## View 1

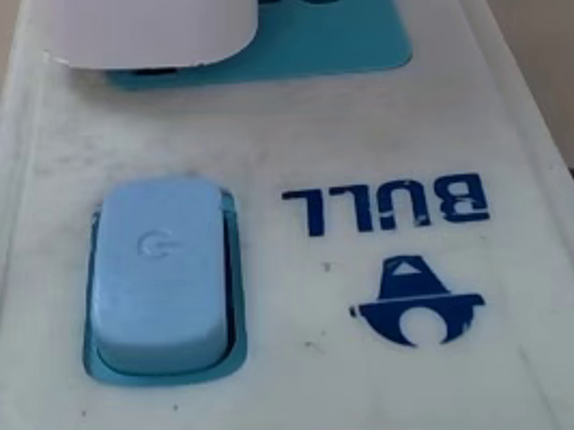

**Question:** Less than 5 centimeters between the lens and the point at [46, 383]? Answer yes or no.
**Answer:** no

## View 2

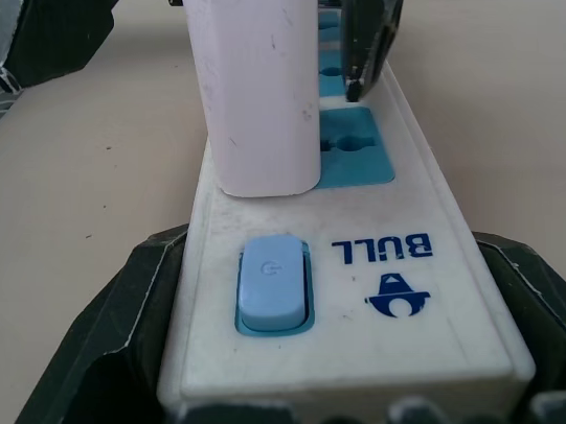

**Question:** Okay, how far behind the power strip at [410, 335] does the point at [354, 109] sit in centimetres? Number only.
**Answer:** 4.8

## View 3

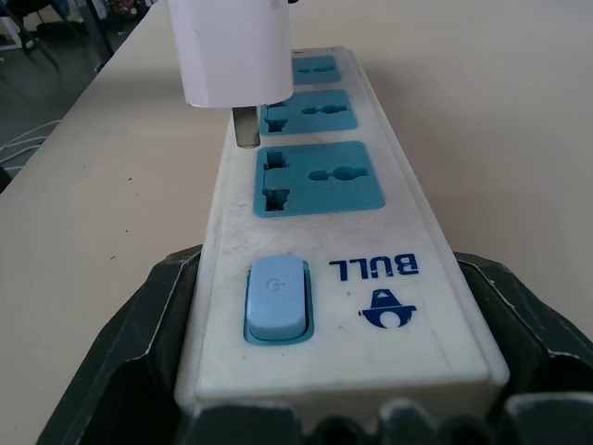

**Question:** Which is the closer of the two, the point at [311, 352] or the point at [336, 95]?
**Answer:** point at [311, 352]

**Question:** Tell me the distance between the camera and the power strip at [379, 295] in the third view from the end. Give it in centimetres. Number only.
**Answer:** 7.3

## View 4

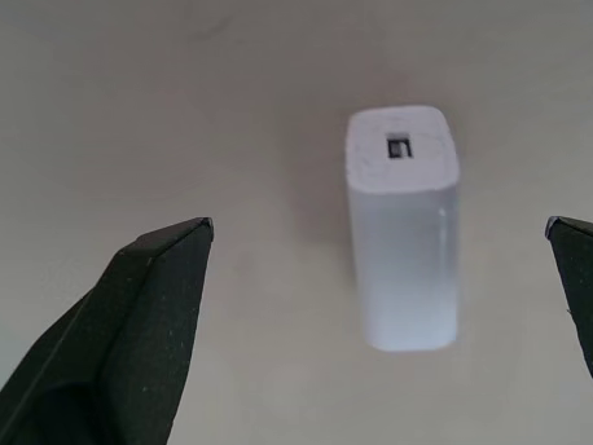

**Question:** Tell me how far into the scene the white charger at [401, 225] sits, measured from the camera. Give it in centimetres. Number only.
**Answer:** 10.3

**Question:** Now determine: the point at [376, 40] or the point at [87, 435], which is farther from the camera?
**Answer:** point at [376, 40]

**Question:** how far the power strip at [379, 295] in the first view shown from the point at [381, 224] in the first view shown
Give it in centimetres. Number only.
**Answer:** 0.7

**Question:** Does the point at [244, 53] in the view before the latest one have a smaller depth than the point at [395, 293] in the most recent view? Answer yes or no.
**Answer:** yes

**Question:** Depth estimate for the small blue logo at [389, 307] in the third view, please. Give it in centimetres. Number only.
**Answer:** 6.7

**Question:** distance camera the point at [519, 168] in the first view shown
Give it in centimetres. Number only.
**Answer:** 8.1

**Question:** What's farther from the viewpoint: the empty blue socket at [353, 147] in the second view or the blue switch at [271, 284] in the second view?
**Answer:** empty blue socket

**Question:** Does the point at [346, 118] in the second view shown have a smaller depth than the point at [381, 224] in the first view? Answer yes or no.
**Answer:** no

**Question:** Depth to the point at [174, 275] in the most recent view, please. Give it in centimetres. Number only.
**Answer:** 8.3

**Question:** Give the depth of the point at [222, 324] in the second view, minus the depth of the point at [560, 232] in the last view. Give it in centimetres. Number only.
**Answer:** -2.6

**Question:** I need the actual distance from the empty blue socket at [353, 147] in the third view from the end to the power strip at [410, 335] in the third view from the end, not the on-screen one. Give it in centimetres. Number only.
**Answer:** 5.4

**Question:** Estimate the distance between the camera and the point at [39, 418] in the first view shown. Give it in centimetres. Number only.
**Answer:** 6.5

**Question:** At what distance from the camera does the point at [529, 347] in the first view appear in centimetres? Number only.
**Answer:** 7.0

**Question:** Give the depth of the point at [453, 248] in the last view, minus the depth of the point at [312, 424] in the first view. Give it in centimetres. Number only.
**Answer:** 4.1

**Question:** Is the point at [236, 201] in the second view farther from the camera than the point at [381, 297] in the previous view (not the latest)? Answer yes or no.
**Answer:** yes

